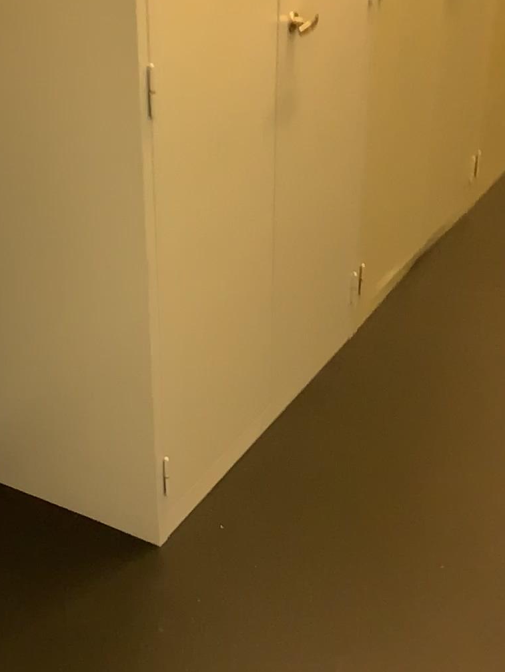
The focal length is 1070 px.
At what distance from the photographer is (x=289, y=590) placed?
6.86 feet

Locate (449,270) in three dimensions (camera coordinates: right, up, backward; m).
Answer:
(0.60, 0.20, -3.31)

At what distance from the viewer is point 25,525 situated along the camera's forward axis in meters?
2.25

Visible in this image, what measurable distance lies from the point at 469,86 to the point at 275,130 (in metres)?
1.44

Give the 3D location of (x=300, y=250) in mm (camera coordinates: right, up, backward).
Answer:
(111, 200, -2501)

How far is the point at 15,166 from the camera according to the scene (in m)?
1.93

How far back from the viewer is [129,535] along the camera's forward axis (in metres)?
2.22

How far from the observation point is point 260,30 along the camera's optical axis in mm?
2060

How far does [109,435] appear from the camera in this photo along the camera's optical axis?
2.12 meters

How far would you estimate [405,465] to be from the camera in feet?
7.98

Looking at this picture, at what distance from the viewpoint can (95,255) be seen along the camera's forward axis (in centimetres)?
193

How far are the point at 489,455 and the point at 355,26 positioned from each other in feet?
3.39

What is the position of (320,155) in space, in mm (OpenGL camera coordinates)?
(157, 418, -2470)

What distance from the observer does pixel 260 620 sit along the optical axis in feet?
6.64

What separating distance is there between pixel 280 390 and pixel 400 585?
0.64 m
